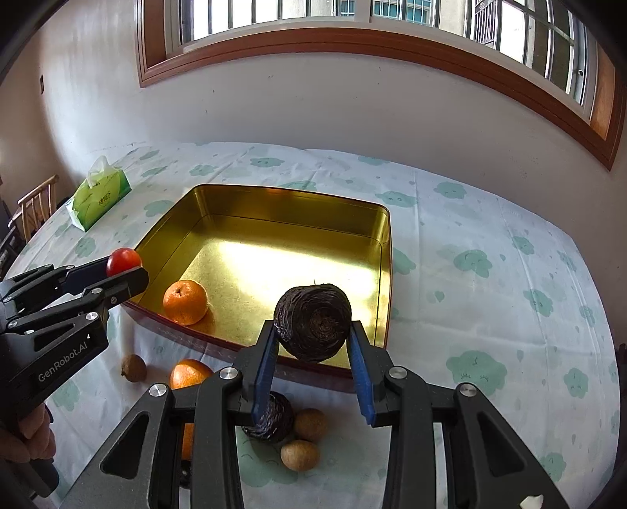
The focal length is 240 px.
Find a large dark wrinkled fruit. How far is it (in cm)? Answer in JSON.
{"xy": [312, 317], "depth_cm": 10.8}
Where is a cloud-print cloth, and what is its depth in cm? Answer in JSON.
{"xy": [497, 306], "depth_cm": 21.2}
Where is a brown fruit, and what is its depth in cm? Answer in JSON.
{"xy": [299, 455], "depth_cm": 11.6}
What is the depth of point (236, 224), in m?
0.294
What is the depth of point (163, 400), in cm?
5.8
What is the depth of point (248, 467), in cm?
12.2
